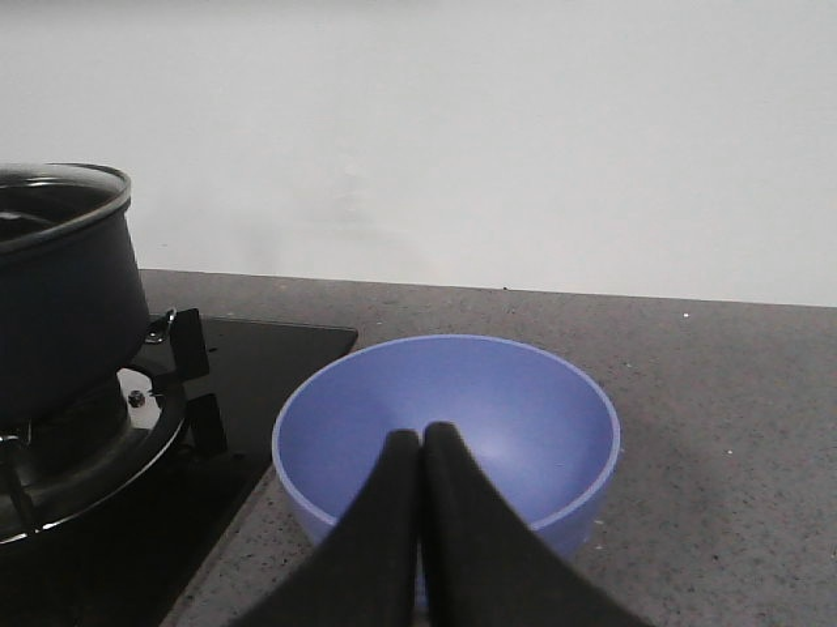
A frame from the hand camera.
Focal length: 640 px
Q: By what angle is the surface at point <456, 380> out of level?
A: Approx. 71°.
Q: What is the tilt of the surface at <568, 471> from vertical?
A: Approx. 23°.
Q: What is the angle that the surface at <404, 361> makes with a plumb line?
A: Approx. 18°.
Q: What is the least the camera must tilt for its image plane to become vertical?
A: Approx. 27°.
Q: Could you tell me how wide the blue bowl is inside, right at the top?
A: Approx. 0.138 m.
